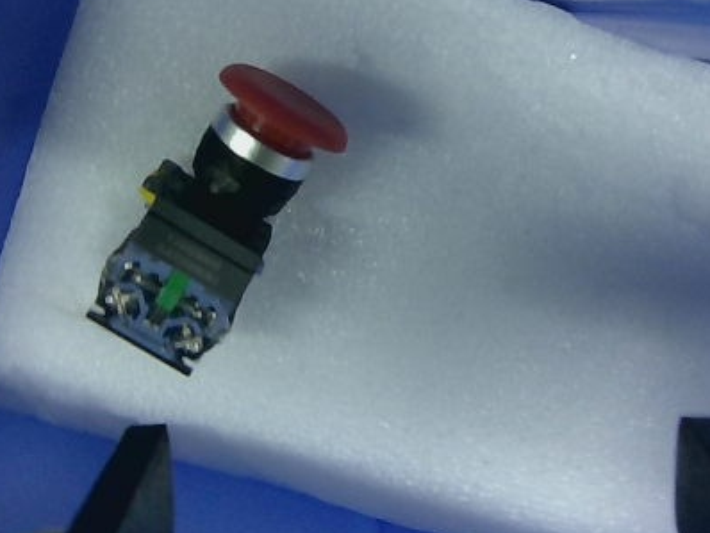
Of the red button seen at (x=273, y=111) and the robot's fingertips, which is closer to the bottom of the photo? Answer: The robot's fingertips.
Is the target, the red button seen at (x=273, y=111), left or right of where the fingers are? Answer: Left.
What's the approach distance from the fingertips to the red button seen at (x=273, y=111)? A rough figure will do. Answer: Around 5 centimetres.
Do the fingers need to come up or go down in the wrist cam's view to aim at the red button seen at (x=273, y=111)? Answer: Up.
